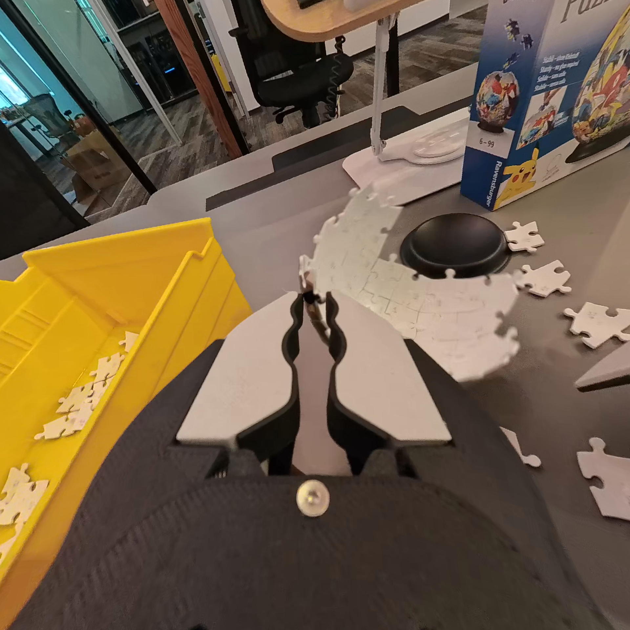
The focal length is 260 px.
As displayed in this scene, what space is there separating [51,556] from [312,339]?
6.84 inches

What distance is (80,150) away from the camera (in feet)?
9.648

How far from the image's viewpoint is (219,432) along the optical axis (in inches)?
2.52

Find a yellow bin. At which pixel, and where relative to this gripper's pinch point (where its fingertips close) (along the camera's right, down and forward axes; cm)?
(102, 306), offset (-23.3, 0.1, 14.7)

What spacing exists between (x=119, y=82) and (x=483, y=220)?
687.8 cm

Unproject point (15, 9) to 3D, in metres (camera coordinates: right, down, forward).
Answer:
(-1.104, -1.127, 0.976)

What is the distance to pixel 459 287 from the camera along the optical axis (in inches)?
7.24

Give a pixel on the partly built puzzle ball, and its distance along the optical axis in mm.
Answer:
(419, 300), 191 mm

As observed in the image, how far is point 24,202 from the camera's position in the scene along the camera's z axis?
73.4cm

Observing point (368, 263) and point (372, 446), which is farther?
point (368, 263)

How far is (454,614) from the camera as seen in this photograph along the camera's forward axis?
0.037 meters

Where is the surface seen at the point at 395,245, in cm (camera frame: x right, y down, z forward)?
(8.2, -7.0, 26.7)

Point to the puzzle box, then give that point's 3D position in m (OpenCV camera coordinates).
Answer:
(545, 102), at (0.170, -0.157, 0.195)

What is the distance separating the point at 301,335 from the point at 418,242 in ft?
0.449

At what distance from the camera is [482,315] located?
0.174 m

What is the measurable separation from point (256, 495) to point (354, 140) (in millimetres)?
517

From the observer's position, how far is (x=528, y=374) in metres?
0.166

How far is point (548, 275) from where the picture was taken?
199mm

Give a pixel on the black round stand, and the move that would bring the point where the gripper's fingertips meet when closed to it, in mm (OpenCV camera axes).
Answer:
[455, 245], offset (122, -50, 87)

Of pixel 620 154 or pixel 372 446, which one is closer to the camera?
pixel 372 446

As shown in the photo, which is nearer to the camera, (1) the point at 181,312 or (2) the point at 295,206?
(1) the point at 181,312
